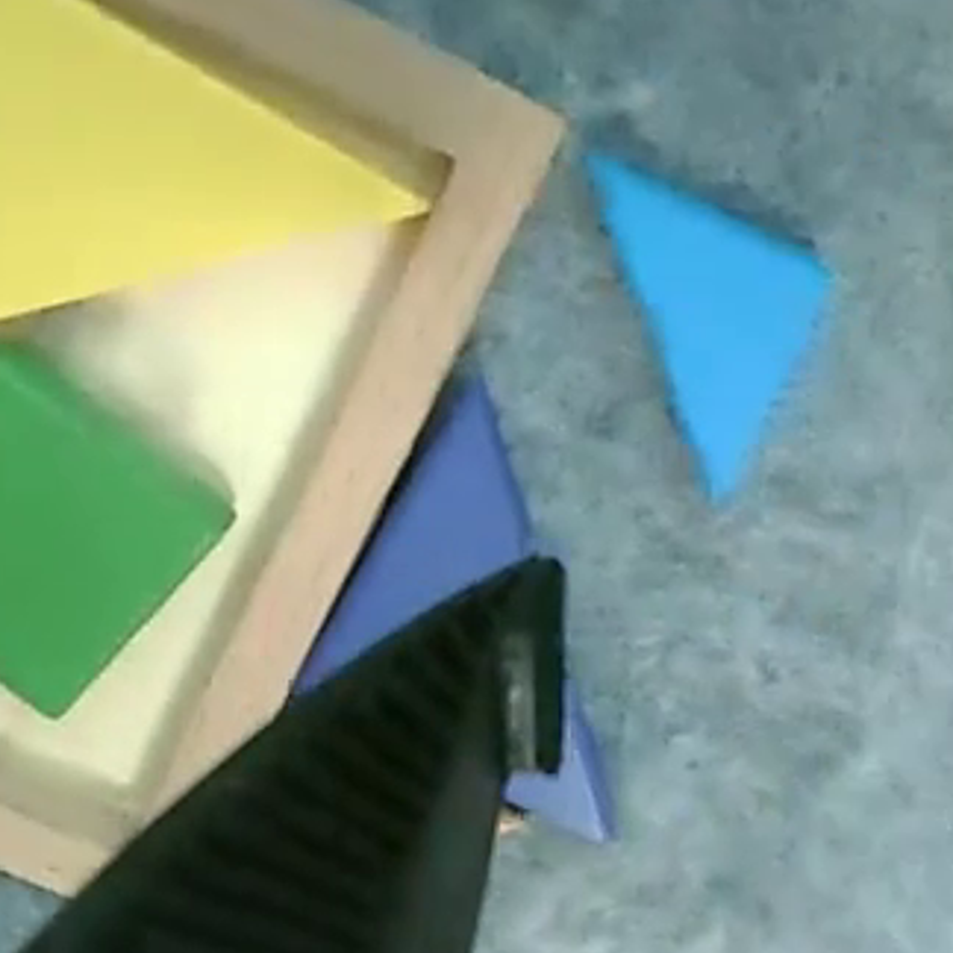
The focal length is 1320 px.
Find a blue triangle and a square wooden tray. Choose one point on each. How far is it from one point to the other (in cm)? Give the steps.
Blue triangle: at (730, 292), depth ≈ 16.1 cm
Square wooden tray: at (295, 363), depth ≈ 16.7 cm
Offset across the image ≈ 5.5 cm
Depth offset = 16.7 − 16.1 = 0.6 cm
Straight-line distance = √(offset across the image² + depth offset²) = √(5.5² + 0.6²) = 5.5 cm
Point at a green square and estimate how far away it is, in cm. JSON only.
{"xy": [25, 527], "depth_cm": 16.1}
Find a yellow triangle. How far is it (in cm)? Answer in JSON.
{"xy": [7, 151], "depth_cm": 15.3}
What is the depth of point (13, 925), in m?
0.183
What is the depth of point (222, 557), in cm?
17.1
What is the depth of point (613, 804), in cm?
18.3
